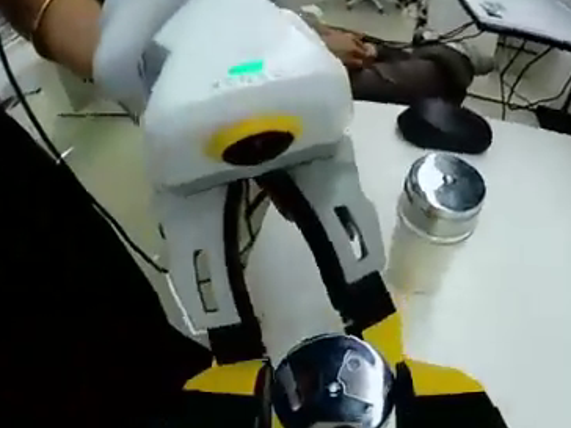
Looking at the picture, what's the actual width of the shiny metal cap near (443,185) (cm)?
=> Somewhere near 4.0 centimeters.
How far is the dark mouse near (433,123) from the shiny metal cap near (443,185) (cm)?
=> 17.3 centimeters
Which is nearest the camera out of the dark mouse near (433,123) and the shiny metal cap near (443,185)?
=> It looks like the shiny metal cap is nearer.
